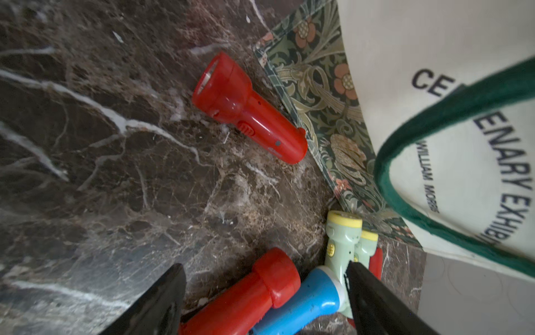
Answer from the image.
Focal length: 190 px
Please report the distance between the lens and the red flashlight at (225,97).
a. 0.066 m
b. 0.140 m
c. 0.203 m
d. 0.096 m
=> b
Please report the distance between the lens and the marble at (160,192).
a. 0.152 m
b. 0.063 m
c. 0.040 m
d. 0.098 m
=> a
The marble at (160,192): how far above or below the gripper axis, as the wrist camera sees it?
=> 0.002 m up
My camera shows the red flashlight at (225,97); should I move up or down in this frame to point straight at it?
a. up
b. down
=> a
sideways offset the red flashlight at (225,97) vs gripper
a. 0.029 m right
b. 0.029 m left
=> b
